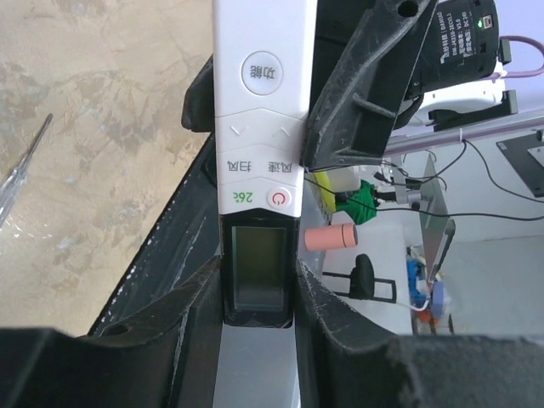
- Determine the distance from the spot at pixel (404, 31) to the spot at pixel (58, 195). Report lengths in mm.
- It comes to 315 mm.
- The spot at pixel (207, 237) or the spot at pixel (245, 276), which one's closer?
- The spot at pixel (245, 276) is nearer the lens.
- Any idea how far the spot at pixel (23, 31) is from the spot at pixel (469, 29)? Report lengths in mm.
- It's about 366 mm.
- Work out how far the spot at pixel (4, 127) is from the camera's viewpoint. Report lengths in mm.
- 272 mm or so.
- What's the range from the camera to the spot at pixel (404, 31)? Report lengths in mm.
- 130 mm from the camera.
